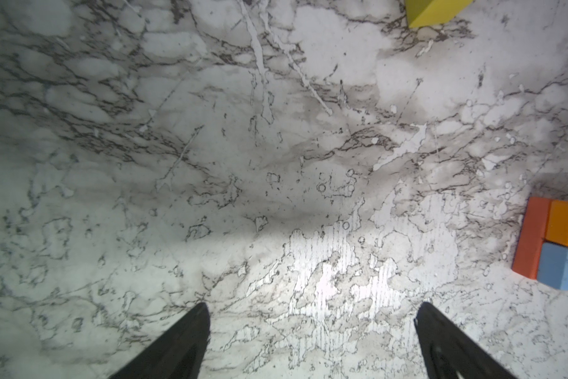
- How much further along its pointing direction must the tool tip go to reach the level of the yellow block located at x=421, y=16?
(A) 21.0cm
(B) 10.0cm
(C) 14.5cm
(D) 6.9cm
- B
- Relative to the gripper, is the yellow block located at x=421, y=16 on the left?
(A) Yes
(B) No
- B
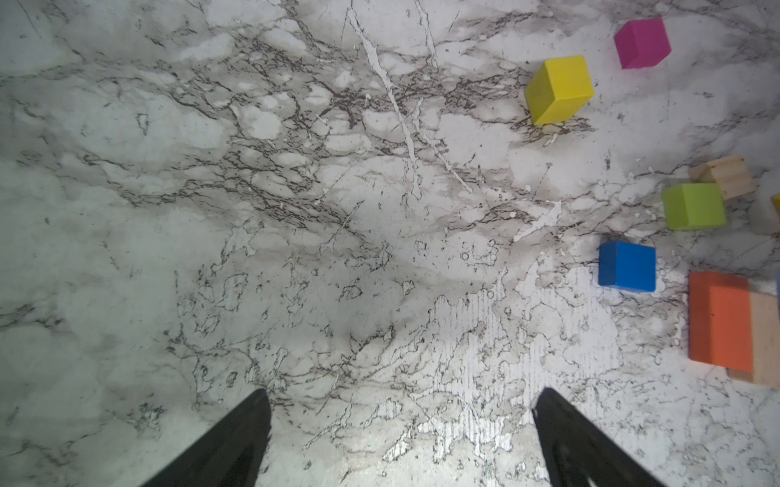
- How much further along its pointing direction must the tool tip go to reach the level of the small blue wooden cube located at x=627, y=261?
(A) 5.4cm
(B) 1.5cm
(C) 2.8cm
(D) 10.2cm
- D
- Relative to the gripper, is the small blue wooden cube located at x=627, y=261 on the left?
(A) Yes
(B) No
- B
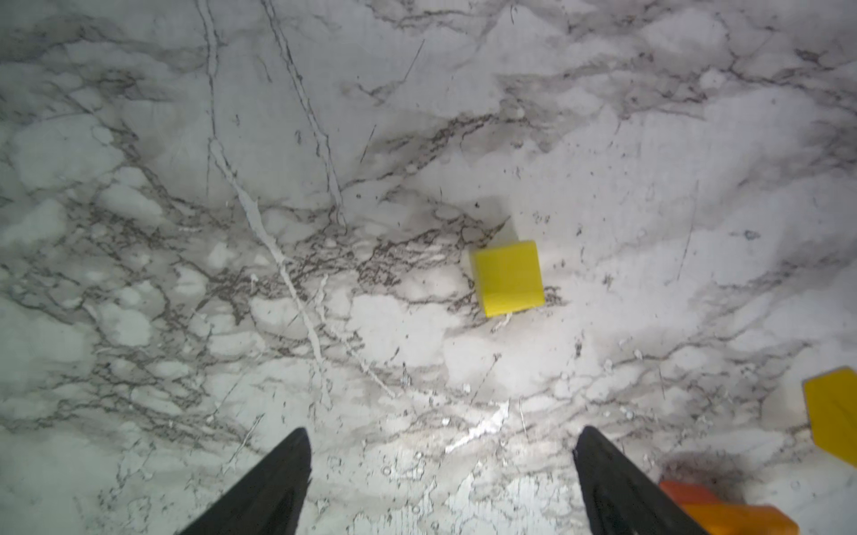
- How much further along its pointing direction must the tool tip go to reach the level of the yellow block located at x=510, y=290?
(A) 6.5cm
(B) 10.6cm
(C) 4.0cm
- A
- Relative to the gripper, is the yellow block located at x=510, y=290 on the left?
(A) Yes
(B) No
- B
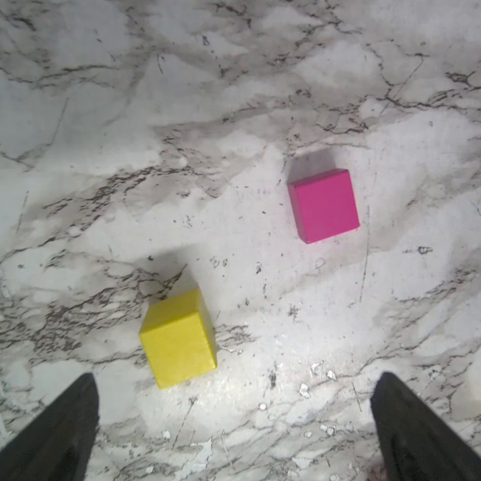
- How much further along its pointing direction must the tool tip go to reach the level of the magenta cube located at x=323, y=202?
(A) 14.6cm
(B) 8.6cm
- B
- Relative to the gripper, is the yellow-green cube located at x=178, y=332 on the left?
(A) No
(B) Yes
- B
